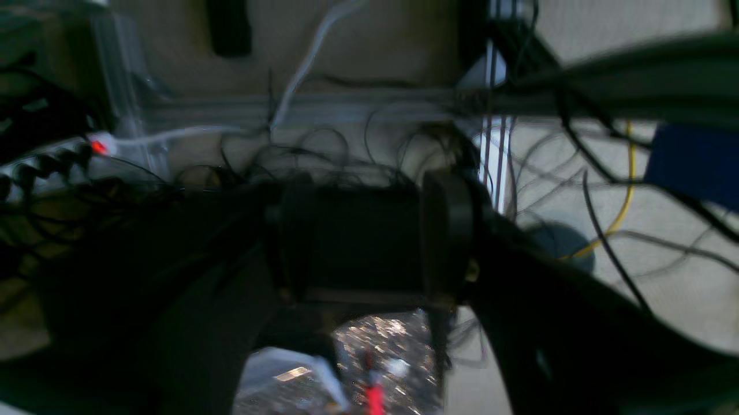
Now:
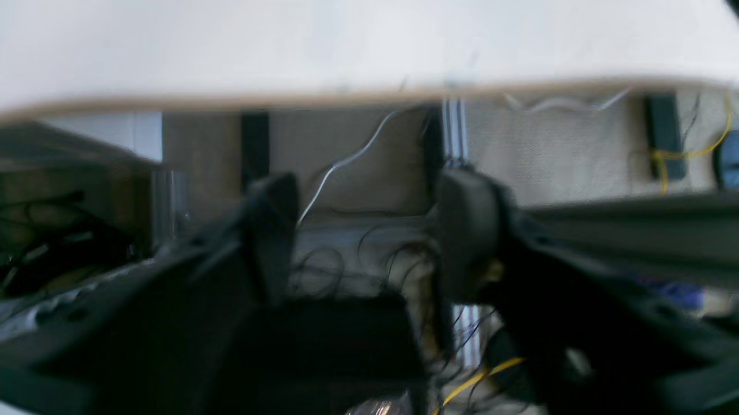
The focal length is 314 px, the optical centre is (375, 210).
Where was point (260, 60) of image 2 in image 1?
out of view
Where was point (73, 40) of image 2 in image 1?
out of view
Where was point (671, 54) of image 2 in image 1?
out of view
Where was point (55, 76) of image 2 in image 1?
out of view
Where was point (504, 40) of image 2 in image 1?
out of view
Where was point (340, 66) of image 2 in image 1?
out of view
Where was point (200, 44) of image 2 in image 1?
out of view
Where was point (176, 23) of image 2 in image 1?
out of view
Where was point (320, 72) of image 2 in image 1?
out of view
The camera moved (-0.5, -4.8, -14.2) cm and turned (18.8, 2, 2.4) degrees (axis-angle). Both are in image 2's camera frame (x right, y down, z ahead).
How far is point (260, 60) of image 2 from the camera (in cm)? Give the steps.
Same point in image 1: out of view, so can't triangulate
Depth ≈ 16.1 cm
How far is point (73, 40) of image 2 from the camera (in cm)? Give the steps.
Same point in image 1: out of view, so can't triangulate
Depth ≈ 16.2 cm
